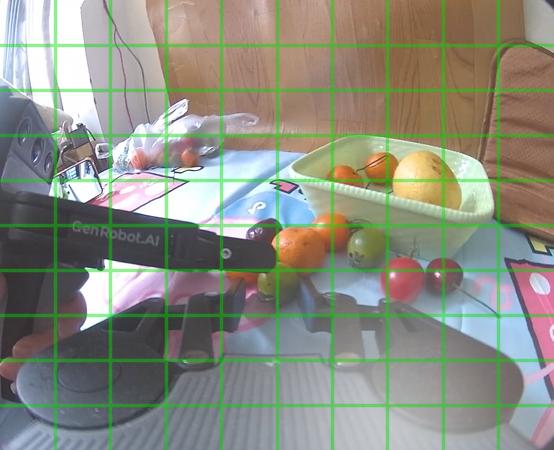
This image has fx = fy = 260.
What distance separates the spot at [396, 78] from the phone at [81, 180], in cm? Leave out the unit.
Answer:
52.7
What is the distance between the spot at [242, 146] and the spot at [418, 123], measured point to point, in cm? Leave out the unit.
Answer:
31.7
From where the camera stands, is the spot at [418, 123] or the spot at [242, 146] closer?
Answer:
spot at [418, 123]
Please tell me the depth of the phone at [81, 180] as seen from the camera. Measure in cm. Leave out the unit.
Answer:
34.9
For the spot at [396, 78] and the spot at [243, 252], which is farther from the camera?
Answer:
spot at [396, 78]
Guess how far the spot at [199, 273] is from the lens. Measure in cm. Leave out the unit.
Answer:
19.2
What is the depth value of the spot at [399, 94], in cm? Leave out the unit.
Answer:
31.7
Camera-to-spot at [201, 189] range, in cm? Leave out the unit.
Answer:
32.8
